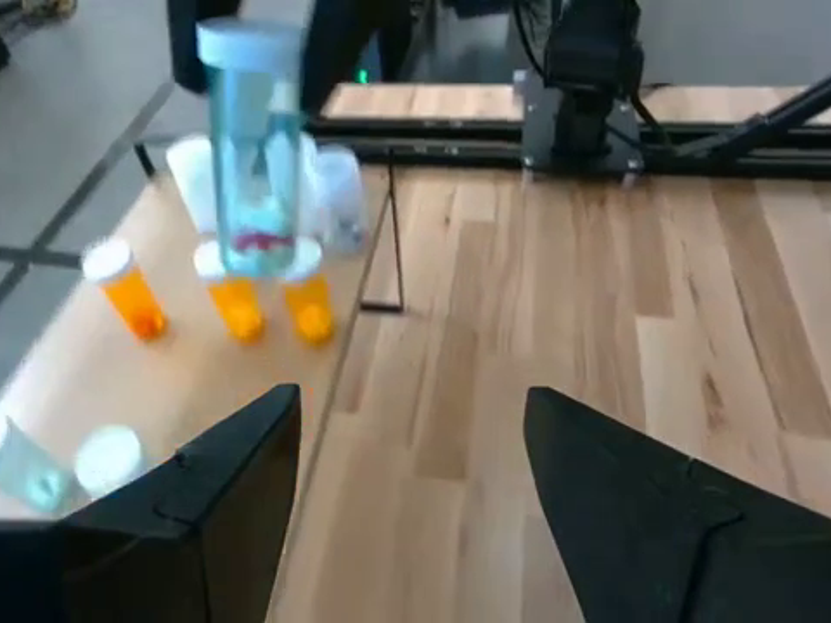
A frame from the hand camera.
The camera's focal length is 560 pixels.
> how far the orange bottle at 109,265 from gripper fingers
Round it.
approx. 10 inches
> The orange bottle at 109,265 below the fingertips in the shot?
no
